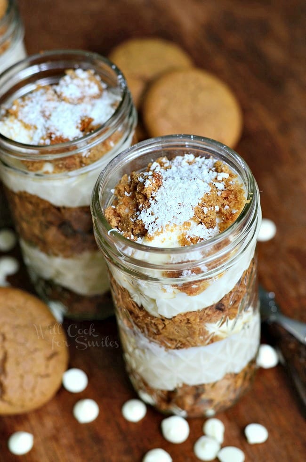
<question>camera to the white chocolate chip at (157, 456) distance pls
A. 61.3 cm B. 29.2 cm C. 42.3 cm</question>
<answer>C</answer>
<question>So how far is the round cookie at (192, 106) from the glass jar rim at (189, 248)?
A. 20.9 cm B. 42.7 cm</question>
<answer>A</answer>
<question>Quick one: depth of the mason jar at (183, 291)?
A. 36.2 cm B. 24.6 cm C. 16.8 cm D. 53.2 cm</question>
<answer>A</answer>
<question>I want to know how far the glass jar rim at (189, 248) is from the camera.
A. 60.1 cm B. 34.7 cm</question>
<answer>B</answer>
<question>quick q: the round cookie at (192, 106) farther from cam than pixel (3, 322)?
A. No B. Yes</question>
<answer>B</answer>
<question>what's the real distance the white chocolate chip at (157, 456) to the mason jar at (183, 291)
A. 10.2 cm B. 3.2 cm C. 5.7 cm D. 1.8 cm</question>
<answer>A</answer>
